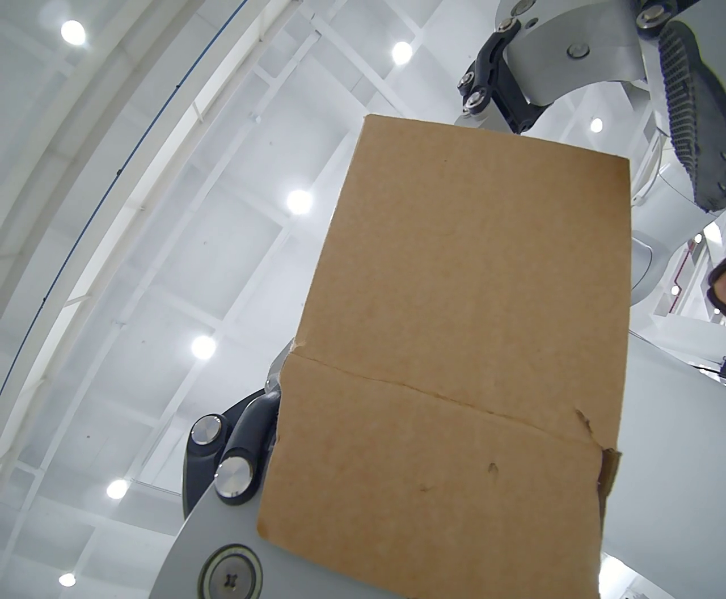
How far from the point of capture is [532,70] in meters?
0.107

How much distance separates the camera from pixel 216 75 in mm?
2884

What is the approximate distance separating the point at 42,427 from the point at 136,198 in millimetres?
3538

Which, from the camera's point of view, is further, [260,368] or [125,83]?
[260,368]

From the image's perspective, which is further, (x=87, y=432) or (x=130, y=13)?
(x=87, y=432)

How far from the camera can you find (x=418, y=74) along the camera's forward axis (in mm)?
3394

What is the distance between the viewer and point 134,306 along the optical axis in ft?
11.549

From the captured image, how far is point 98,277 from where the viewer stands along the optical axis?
3.245 meters

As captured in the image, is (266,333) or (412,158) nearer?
(412,158)

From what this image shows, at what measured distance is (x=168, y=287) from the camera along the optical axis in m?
3.575

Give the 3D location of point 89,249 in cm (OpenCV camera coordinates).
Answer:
(-280.7, -45.5, 293.8)

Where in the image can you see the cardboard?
(464, 340)

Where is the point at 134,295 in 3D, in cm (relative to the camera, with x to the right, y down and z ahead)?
(-270.0, 5.8, 347.8)

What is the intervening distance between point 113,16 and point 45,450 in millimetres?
5476

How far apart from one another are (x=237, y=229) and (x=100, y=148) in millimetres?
1670

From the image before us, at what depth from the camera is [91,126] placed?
2856 mm

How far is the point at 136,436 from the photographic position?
12.670 feet

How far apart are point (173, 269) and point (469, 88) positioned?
13.485 ft
